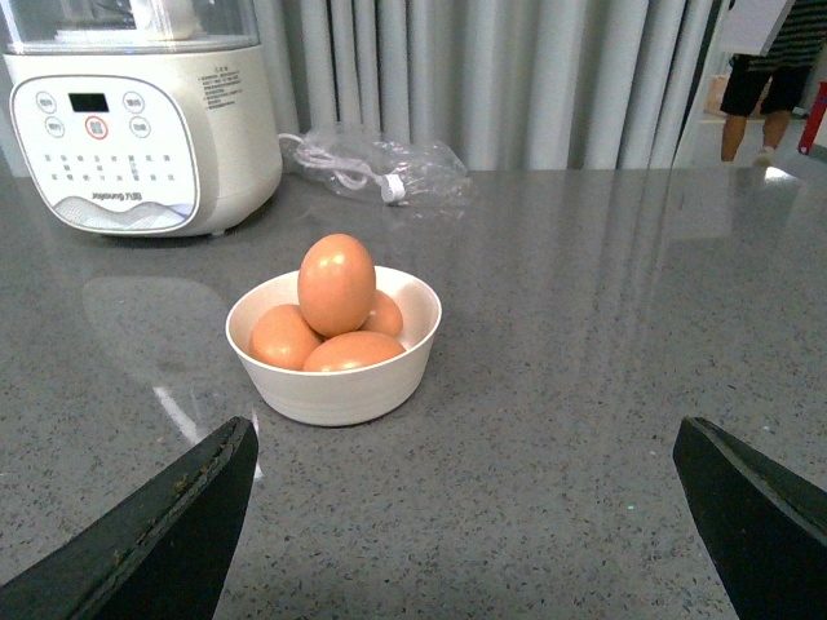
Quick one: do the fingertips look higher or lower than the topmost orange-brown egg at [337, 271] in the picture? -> In the picture, the fingertips appear lower than the topmost orange-brown egg at [337, 271].
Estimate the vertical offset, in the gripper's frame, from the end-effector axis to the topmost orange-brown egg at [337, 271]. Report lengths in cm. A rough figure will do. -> The up/down offset of the topmost orange-brown egg at [337, 271] from the tool axis, in the gripper frame, is 4 centimeters down.
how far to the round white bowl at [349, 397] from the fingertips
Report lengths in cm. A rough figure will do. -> The fingertips are 16 centimeters from the round white bowl at [349, 397].
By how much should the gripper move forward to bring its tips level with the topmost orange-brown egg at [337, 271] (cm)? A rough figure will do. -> Around 16 centimeters forward.
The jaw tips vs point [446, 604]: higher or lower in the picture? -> The jaw tips are higher in the picture.
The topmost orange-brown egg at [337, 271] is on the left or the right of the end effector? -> Pretty sure it's left.
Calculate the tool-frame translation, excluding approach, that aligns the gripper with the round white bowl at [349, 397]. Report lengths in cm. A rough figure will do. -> The sideways and vertical offset from the gripper's axis to the round white bowl at [349, 397] is 4 centimeters left and 9 centimeters down.
